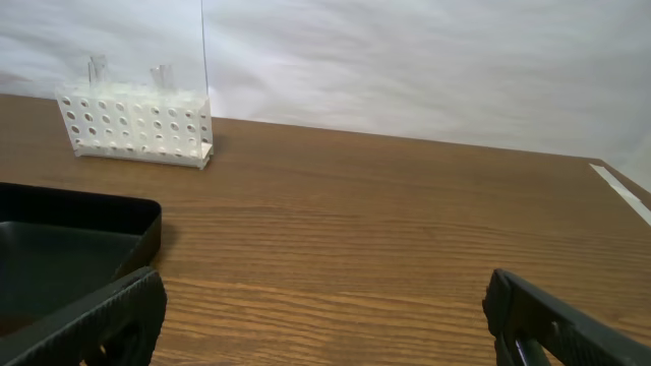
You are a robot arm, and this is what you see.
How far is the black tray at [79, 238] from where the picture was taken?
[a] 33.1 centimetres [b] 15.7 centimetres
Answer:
a
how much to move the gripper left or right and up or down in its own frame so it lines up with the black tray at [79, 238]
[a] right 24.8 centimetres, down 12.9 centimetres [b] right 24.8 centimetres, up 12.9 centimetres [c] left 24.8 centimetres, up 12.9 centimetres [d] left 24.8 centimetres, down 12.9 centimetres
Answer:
d
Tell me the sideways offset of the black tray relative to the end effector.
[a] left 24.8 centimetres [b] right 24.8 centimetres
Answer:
a
